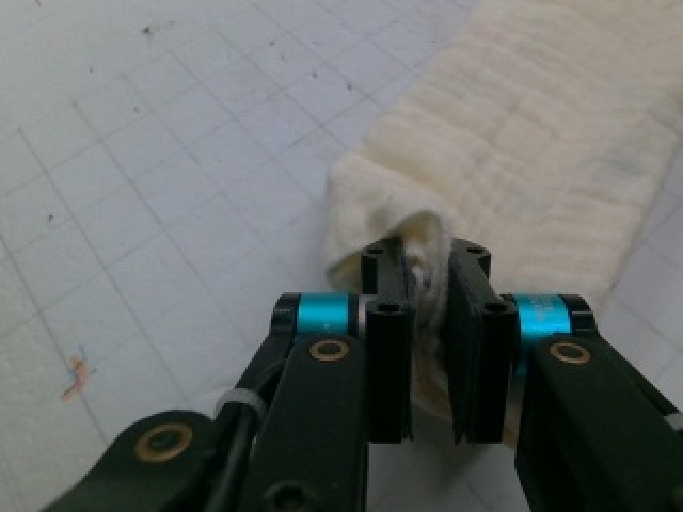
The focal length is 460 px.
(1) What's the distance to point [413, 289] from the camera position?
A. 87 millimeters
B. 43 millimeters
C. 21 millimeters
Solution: A
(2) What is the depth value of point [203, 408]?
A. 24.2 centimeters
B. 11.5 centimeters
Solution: B
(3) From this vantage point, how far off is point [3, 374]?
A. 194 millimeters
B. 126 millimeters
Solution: B
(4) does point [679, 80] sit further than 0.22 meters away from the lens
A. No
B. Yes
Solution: A
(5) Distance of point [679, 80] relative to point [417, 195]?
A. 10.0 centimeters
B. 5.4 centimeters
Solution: A
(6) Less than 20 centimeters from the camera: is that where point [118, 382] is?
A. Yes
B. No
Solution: A
